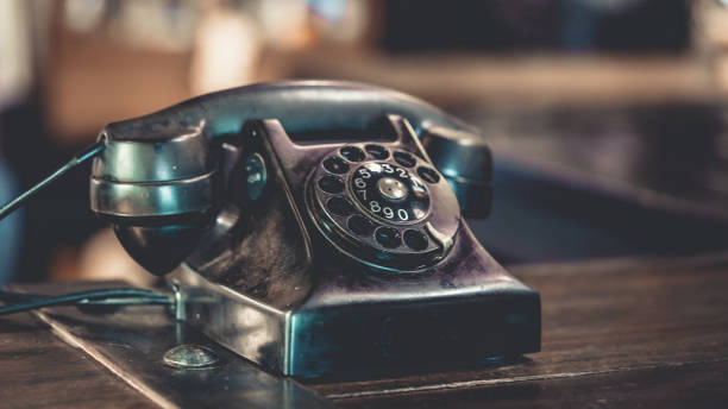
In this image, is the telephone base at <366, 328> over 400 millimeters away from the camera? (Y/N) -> Y.
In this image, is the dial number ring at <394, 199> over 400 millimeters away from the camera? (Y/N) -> Y.
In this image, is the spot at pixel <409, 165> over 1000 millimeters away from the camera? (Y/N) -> N.
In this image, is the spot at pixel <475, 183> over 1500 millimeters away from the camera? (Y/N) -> N.
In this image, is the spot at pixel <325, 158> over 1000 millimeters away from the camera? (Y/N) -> N.
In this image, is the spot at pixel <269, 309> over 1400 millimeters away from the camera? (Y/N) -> N.
